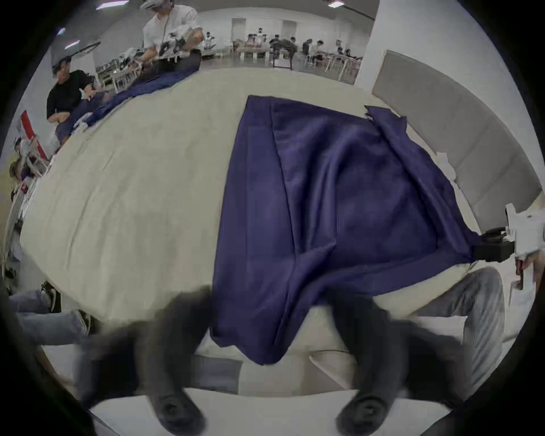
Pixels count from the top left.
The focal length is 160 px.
Please determine how far apart the surface at x=266, y=86 and the surface at x=218, y=143 are. Use a full sentence.

The real-world distance between the surface at x=266, y=86 and the surface at x=218, y=143 is approximately 371 millimetres.

Quick one: depth of the surface at x=266, y=86? Use a full sentence.

The distance between the lens and the surface at x=266, y=86 is 421 millimetres.

How far does the surface at x=156, y=121 lie from the point of view of this shot? Use a full sentence.

The camera sees the surface at x=156, y=121 at a depth of 271 millimetres.

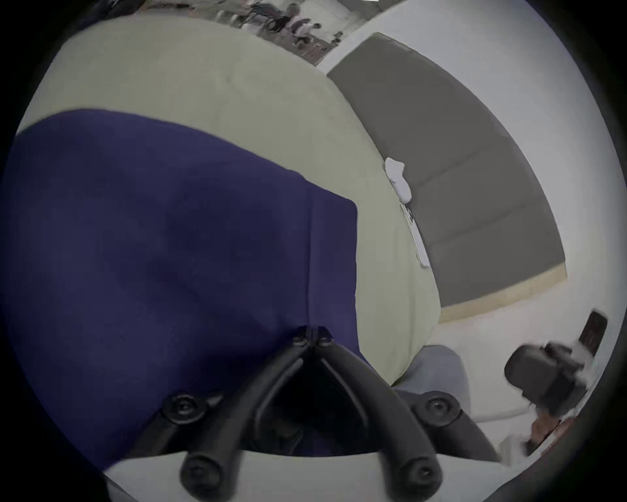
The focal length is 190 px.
Please determine how far apart the surface at x=474, y=228 and the surface at x=422, y=168 are. Use a full sentence.

The real-world distance between the surface at x=474, y=228 and the surface at x=422, y=168 is approximately 209 millimetres.

Quick one: depth of the surface at x=449, y=220? Use a full sentence.

The distance between the lens and the surface at x=449, y=220 is 375 millimetres.

How far does the surface at x=422, y=168 lie from the point of view of this shot? Use a full sentence.

The camera sees the surface at x=422, y=168 at a depth of 413 millimetres.

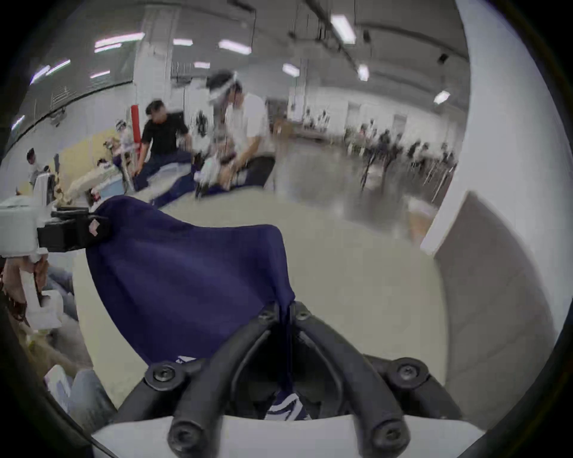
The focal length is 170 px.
Please determine how far apart the surface at x=248, y=222 and the surface at x=334, y=295 are. Use a full sentence.

The real-world distance between the surface at x=248, y=222 and the surface at x=334, y=295 is approximately 483 millimetres.

Quick one: depth of the surface at x=248, y=222? Use a full sentence.

The distance between the lens and the surface at x=248, y=222 is 761 millimetres.

How far does the surface at x=401, y=320 lie from the point of view of this shot? Use a full sentence.

The camera sees the surface at x=401, y=320 at a depth of 412 millimetres.

